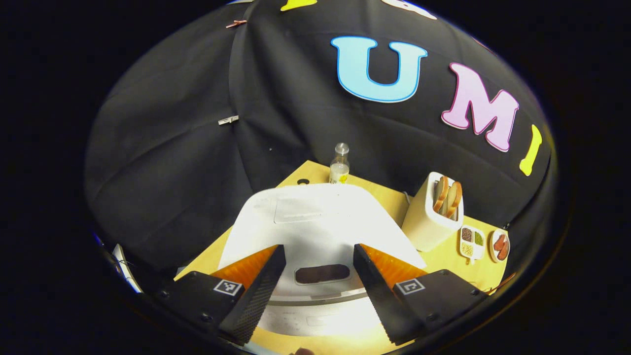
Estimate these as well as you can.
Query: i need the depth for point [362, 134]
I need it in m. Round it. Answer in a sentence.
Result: Along the camera's viewing axis, point [362, 134] is 0.52 meters out.
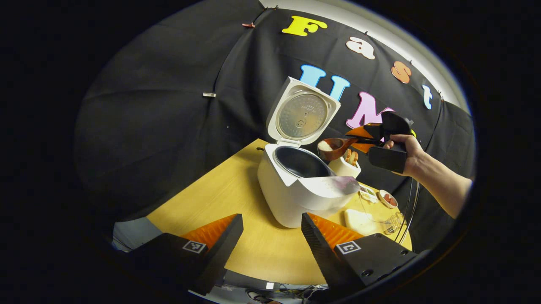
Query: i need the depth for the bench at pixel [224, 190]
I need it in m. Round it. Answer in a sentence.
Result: Along the camera's viewing axis, the bench at pixel [224, 190] is 0.38 meters out.
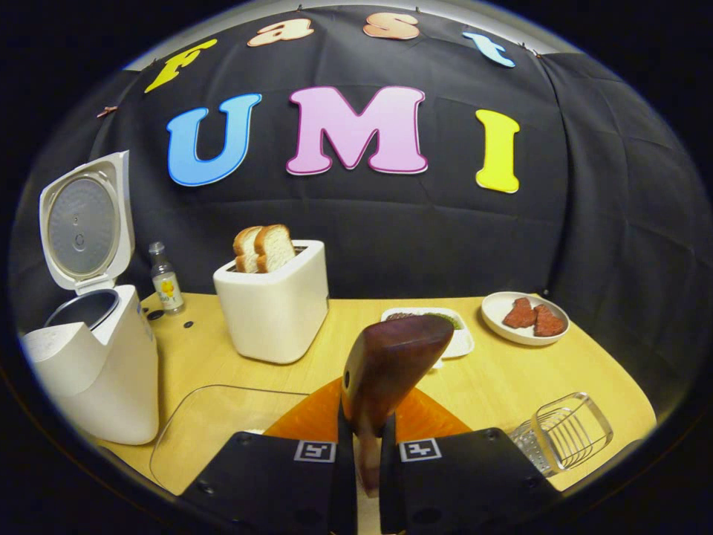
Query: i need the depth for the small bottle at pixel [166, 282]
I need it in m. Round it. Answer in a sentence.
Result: Along the camera's viewing axis, the small bottle at pixel [166, 282] is 0.41 meters out.
